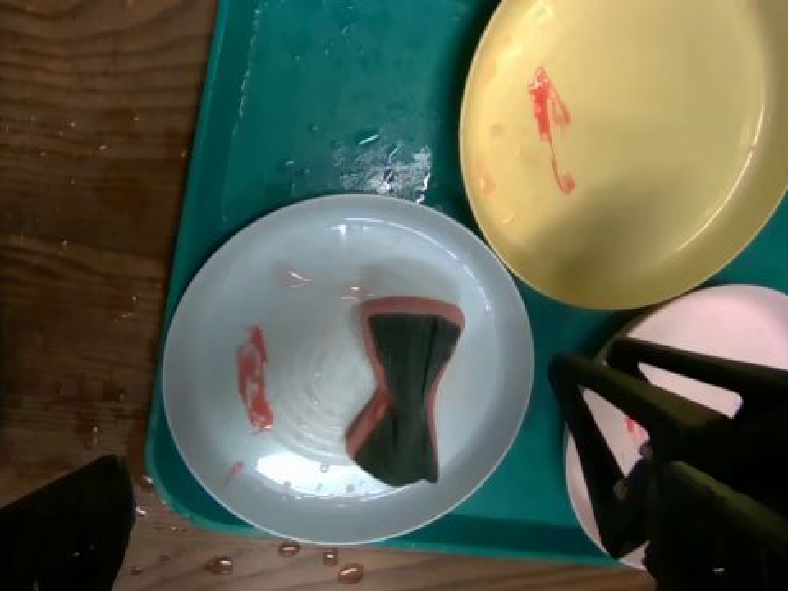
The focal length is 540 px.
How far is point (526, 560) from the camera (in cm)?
34.2
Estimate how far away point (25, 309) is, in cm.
25.1
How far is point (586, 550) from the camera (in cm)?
33.8
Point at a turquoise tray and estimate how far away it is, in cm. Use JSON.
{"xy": [334, 89], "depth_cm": 25.3}
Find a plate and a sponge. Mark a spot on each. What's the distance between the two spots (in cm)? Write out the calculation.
Plate: at (345, 248), depth: about 26.6 cm
Sponge: at (411, 325), depth: about 25.6 cm
Gap in the image plane: about 5.0 cm
Depth gap = 26.6 - 25.6 = 1.0 cm
Total distance = sqrt(gap in the image plane^2 + depth gap^2) = sqrt(5.0^2 + 1.0^2) = 5.1 cm
